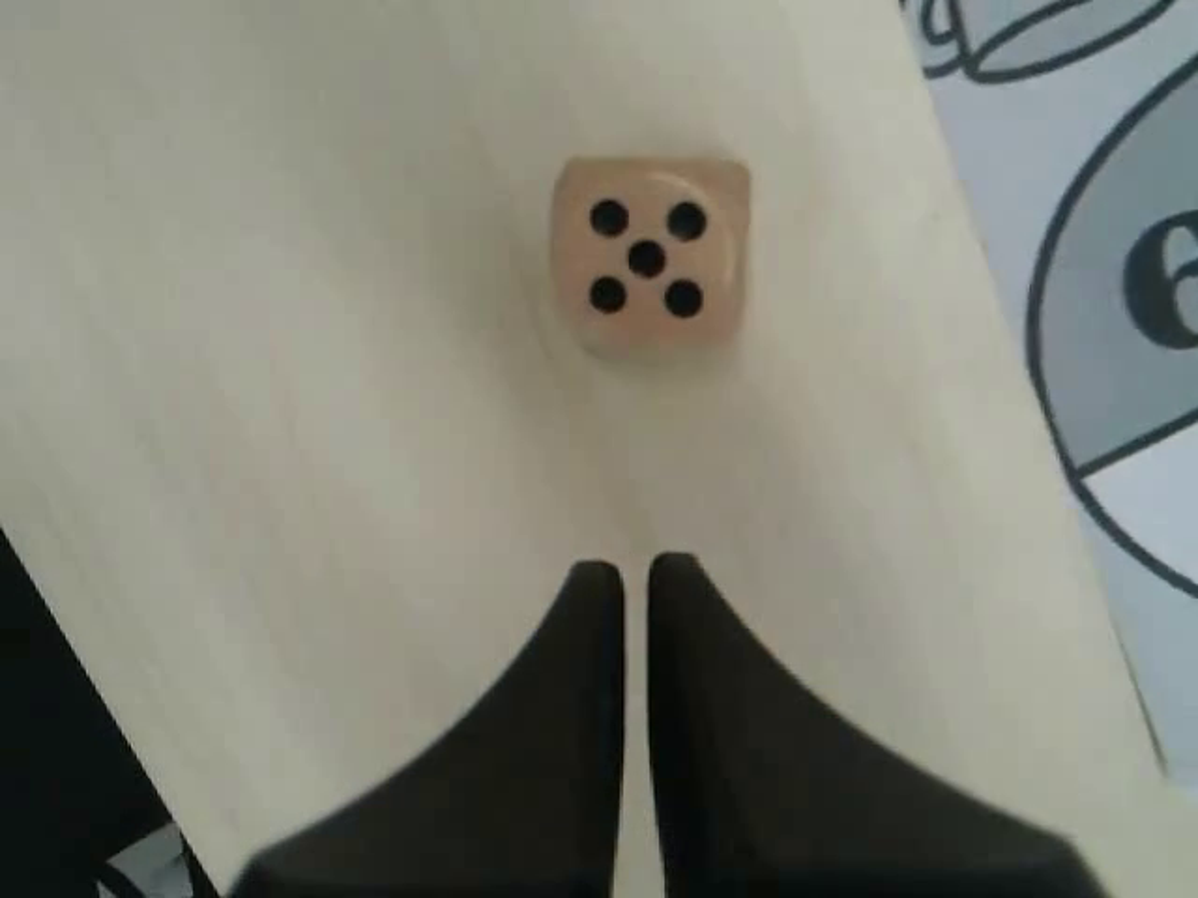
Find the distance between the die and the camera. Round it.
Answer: Approx. 14 centimeters
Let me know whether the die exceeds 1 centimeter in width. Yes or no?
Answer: Yes
